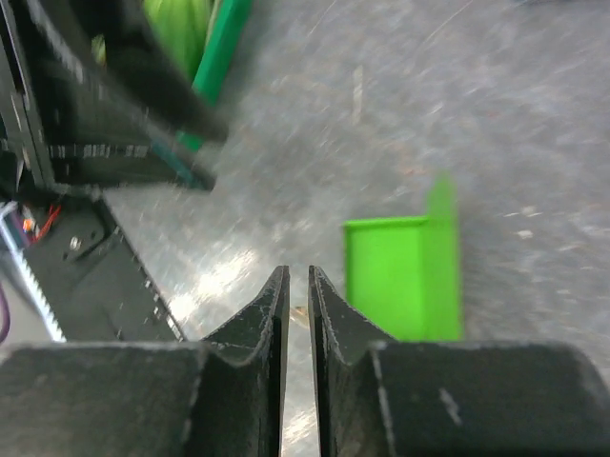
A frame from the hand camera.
what is distance of pixel (103, 331) to the camera
Answer: ~40.9 cm
please estimate depth for pixel (172, 419)
Answer: ~3.1 cm
Distance of pixel (352, 119) from the lens?
Answer: ~41.5 cm
Depth to pixel (58, 65), please.
Answer: ~15.7 cm
How far off is pixel (489, 247) from pixel (172, 419)?
Answer: ~39.4 cm
Work out how far pixel (578, 16) is from the camera's viewpoint.
Answer: ~39.9 cm
Depth reading at pixel (552, 160)?
Answer: ~37.8 cm
